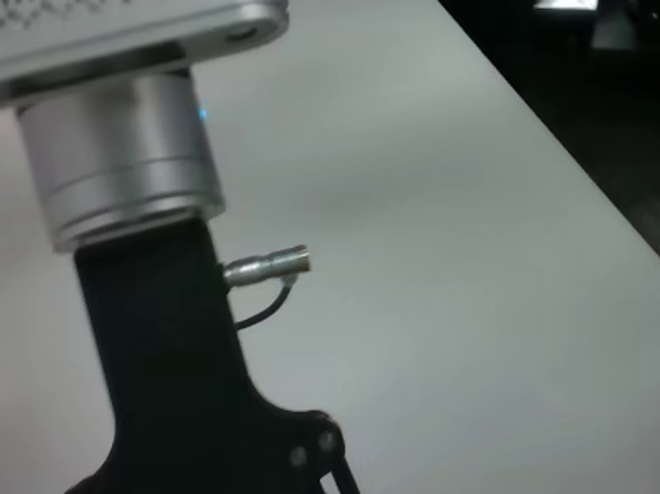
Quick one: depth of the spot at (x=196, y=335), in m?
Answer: 0.312 meters
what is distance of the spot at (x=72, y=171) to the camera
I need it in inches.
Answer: 11.6 inches
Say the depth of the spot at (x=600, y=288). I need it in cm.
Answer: 53.5 centimeters
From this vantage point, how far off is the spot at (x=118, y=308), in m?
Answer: 0.309 meters
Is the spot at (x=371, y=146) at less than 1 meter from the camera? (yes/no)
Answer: yes
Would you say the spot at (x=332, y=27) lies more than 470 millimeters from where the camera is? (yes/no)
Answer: yes
